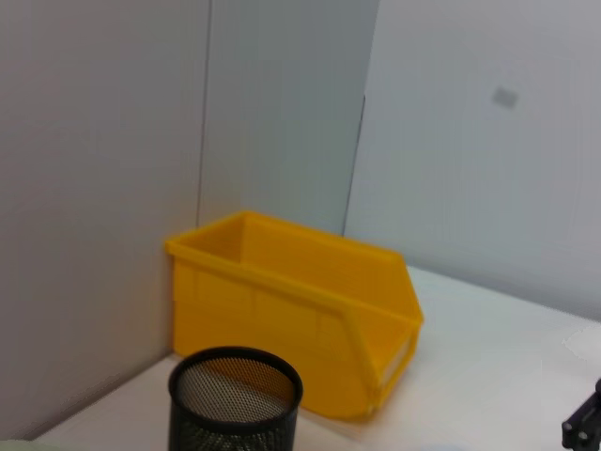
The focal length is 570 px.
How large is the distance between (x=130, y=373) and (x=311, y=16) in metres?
0.435

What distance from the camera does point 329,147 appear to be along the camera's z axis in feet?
2.649

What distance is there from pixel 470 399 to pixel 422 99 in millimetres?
452

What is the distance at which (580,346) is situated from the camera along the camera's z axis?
0.683m

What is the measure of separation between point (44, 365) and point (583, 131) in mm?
688

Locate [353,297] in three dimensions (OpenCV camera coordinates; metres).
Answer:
(0.060, 0.071, 0.586)

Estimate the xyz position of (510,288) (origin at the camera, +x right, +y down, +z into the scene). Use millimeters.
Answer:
(314, 89, 839)

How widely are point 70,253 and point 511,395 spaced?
431 millimetres

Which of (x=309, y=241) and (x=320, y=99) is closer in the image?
(x=309, y=241)

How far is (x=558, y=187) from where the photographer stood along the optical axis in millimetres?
782

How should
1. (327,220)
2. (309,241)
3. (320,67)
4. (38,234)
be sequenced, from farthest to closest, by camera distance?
(327,220), (320,67), (309,241), (38,234)

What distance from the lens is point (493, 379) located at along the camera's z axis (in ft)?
1.947

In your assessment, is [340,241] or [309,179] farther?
[309,179]

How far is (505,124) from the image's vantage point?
2.603 ft

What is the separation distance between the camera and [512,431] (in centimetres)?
51.4

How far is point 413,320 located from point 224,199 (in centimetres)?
22.6

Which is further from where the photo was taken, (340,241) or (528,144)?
(528,144)

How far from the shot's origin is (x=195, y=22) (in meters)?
0.486

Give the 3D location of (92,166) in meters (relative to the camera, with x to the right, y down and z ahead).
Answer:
(-0.149, -0.045, 0.424)

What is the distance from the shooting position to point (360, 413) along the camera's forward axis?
1.556 feet

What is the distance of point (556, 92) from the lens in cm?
75.7

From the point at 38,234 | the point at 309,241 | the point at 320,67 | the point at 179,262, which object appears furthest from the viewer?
the point at 320,67

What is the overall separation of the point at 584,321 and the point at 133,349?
0.571 metres
